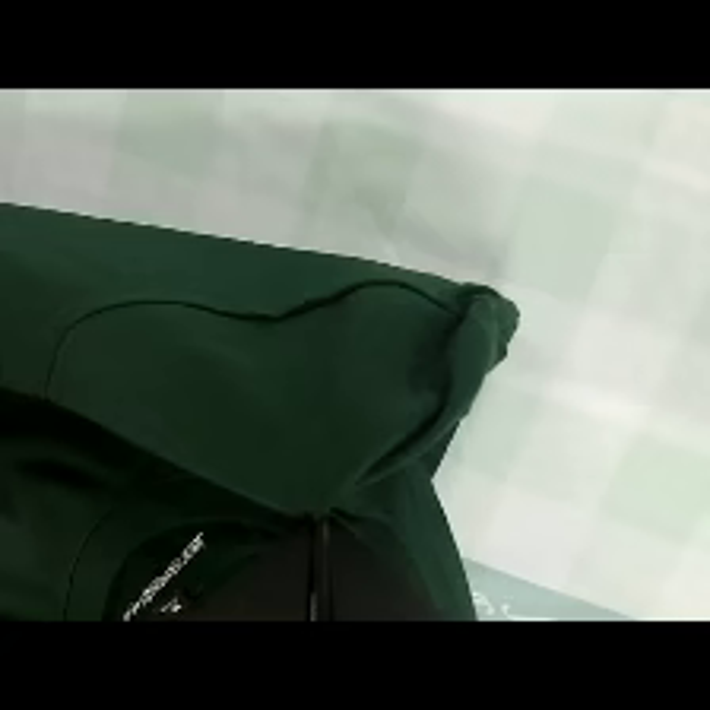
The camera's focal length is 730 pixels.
<question>How far into the scene is the point at 530,283, counting from the camera? Give it in millimetres. No need to be exact.</question>
<answer>290</answer>
<question>How far does the camera sit from the point at 559,385? Give it in millimetres. No need to be exact.</question>
<answer>300</answer>
<question>What is the Euclidean distance between the point at 141,543 and the point at 530,283? Give it in millimetres. No need to be exact.</question>
<answer>197</answer>
